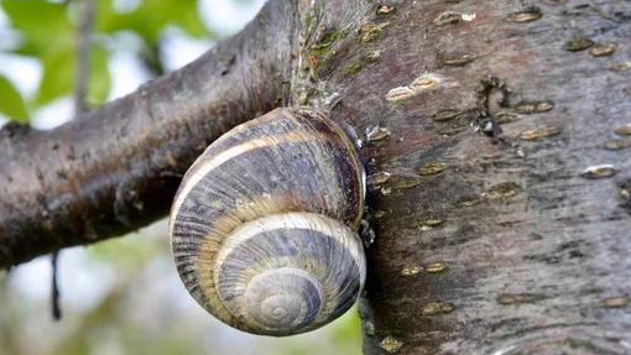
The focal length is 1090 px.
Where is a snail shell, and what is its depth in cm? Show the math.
Location: (274, 224)
Opposite edges: (254, 330), (293, 108)
Size in the image = √((293 - 254)² + (330 - 108)²) = 225 px
Actual size ≈ 3.6 cm
Distance = focal length × actual size / size in the image = 1090 × 3.6 / 225 = 17.4 cm
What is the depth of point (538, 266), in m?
0.160
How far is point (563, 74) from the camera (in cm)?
16.3
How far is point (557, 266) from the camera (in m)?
0.160
